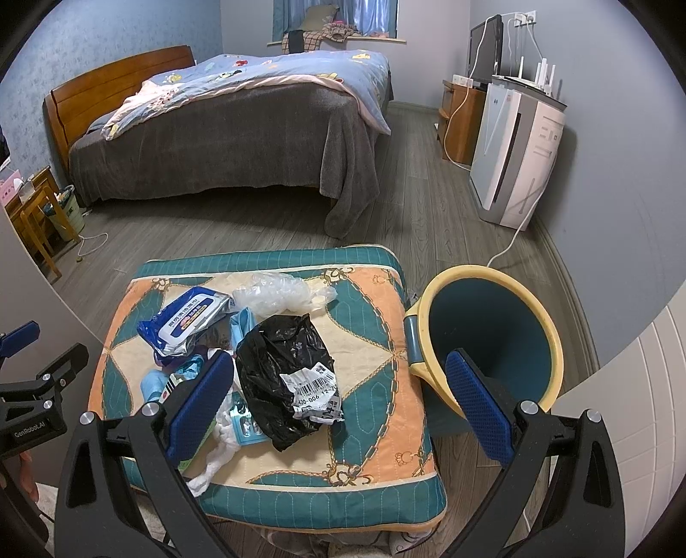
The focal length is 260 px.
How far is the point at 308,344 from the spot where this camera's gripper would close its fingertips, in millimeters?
175

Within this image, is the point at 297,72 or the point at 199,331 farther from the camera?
the point at 297,72

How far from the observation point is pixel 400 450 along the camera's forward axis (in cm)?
24.4

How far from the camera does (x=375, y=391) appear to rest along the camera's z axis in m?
0.29

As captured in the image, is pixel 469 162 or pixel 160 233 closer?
pixel 160 233

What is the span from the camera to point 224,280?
1.382 feet

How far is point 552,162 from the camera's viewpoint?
2.223 ft

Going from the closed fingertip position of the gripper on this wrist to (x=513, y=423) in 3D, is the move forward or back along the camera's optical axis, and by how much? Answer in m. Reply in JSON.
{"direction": "back", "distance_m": 0.071}

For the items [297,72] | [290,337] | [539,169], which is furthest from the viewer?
[539,169]

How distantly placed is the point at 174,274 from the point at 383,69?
156.9cm

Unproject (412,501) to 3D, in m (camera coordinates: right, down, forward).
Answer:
(0.079, 0.236, 0.202)

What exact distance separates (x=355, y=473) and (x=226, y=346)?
243mm

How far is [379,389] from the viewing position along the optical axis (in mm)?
296

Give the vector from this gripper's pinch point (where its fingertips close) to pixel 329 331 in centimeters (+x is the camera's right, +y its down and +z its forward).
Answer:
(-1.4, 3.2, 23.0)

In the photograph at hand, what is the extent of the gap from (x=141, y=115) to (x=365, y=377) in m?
1.29

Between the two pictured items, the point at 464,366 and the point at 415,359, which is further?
the point at 415,359

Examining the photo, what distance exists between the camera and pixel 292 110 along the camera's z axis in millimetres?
651

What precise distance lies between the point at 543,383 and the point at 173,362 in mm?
512

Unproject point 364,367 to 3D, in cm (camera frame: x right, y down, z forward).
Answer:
(3.2, 10.8, 31.8)

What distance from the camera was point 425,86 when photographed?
229.9 cm

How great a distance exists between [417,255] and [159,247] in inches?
37.43

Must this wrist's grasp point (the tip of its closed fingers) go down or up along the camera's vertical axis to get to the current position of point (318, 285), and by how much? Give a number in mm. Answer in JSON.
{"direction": "up", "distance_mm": 30}

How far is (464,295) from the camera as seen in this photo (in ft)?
1.33

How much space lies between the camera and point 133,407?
26.1 centimetres

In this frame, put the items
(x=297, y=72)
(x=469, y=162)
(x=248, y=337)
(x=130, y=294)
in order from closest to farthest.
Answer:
(x=248, y=337) → (x=130, y=294) → (x=297, y=72) → (x=469, y=162)

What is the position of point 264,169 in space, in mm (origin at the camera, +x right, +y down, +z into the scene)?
(-246, -368, 791)

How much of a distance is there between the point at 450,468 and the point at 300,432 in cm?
38.5
